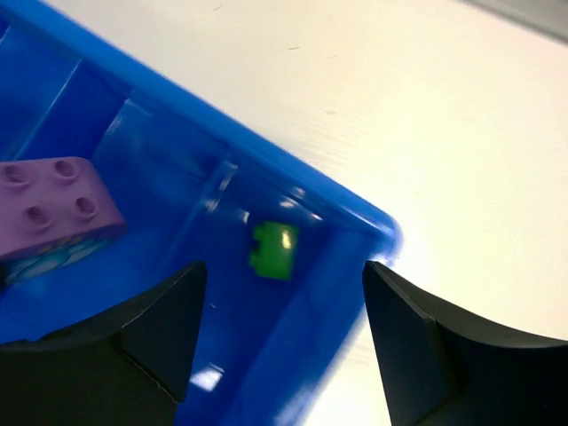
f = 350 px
versus the blue tray at (192,179), the purple brick at (56,201) in camera depth: closer
To align with the gripper, the purple brick at (56,201) must be shifted in the image frame to the right.
Answer: to be horizontally centred in the photo, the blue tray at (192,179) moves right.
